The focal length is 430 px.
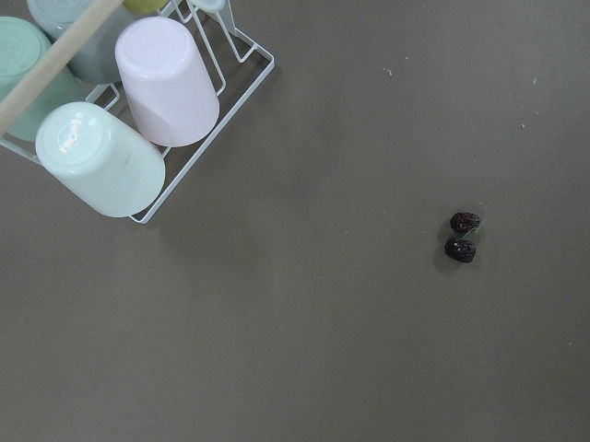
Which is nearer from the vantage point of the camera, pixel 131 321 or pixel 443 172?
pixel 131 321

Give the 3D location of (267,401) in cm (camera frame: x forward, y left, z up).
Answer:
(43.0, 2.8, -17.9)

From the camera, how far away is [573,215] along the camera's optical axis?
46.2 cm

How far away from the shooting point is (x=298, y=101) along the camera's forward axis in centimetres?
46.9

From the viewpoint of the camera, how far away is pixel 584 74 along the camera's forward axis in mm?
482

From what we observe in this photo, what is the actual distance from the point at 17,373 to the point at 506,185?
21.35 inches

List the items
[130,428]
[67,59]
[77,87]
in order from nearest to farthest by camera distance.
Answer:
[67,59] < [77,87] < [130,428]

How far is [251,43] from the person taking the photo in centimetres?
46.9

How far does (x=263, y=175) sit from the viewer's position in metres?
0.458

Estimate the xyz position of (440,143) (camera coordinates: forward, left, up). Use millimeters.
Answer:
(468, -158, 88)

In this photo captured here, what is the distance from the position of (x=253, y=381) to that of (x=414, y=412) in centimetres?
16.6

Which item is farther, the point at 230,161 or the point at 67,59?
the point at 230,161

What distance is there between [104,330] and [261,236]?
0.605ft

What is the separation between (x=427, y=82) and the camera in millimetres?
476

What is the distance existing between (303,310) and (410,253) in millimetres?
127

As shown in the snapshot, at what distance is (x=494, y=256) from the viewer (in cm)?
45.4

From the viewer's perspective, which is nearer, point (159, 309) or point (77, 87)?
point (77, 87)

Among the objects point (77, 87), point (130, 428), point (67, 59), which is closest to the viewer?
point (67, 59)

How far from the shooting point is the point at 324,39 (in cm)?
47.9

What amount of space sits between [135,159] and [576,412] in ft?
1.603

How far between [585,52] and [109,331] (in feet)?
1.982

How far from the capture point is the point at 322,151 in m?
0.463

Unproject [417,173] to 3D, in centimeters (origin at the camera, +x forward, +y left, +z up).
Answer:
(46.3, -13.1, 5.4)
